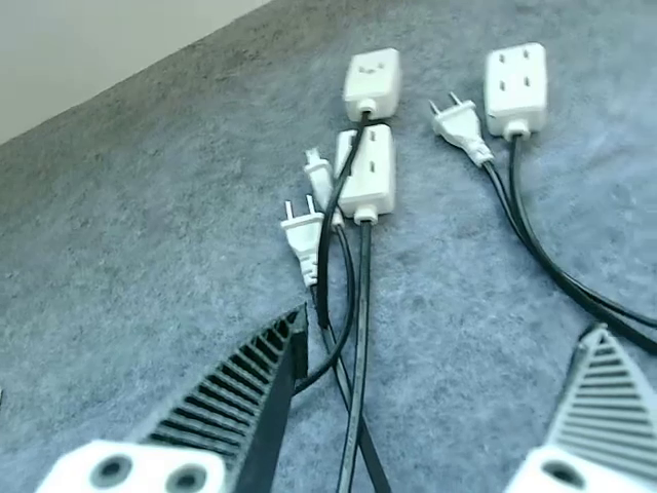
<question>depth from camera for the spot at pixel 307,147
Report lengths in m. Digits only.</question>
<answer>0.280</answer>
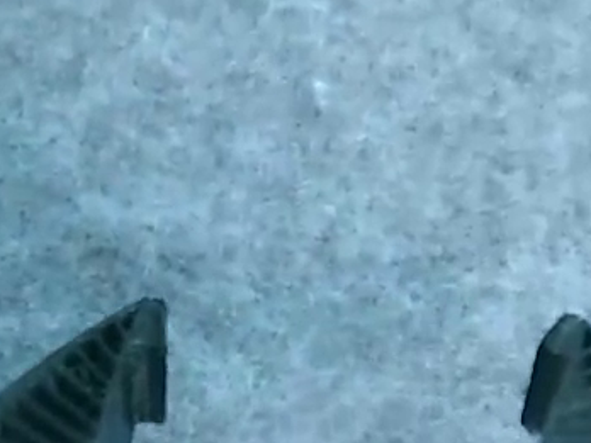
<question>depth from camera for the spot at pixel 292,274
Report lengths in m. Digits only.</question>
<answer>0.134</answer>
